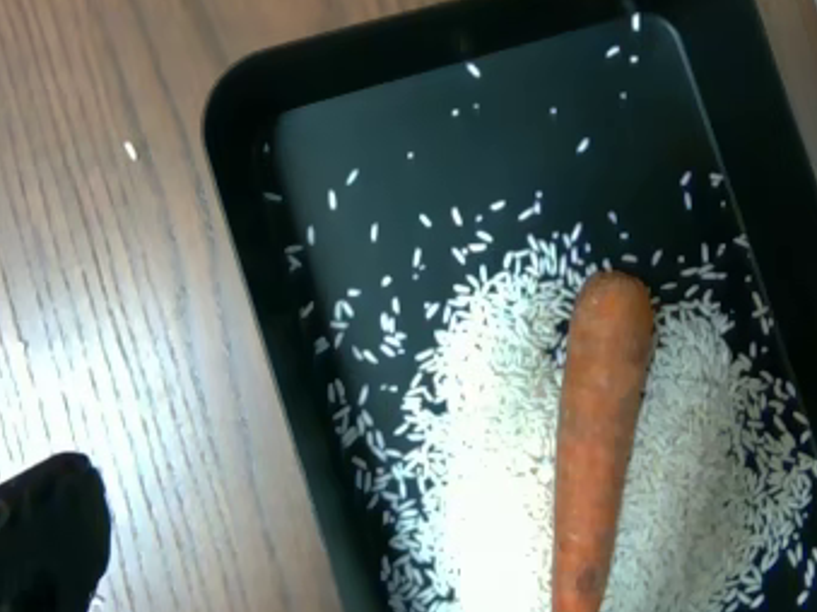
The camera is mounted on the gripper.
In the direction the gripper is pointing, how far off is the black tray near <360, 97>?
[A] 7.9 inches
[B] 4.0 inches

A

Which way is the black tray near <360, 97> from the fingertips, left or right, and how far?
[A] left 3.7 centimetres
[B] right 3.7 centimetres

A

